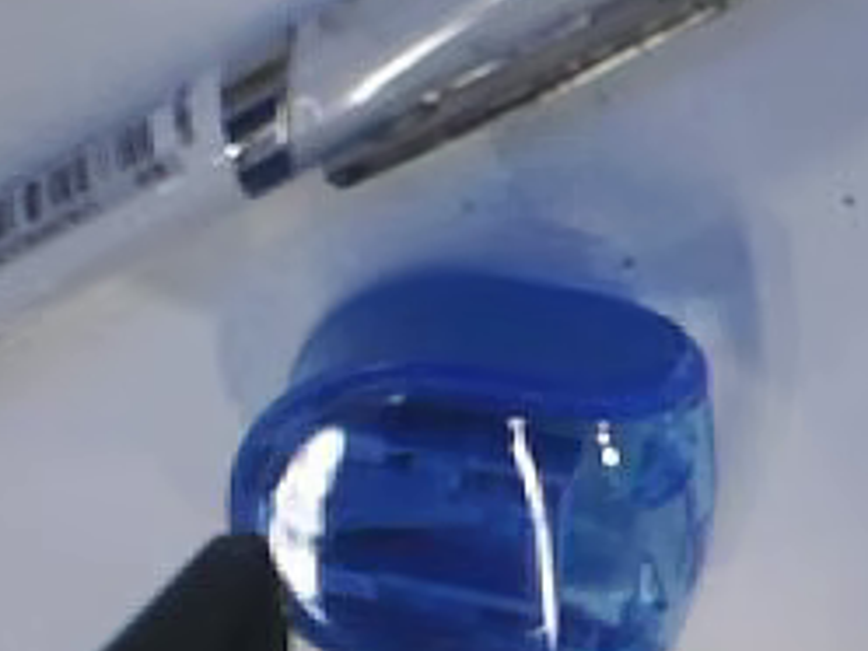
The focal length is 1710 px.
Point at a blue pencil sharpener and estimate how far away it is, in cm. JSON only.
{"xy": [474, 484], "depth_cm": 14.3}
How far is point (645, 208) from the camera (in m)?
0.148
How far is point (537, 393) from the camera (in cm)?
13.9
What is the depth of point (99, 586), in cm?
18.0
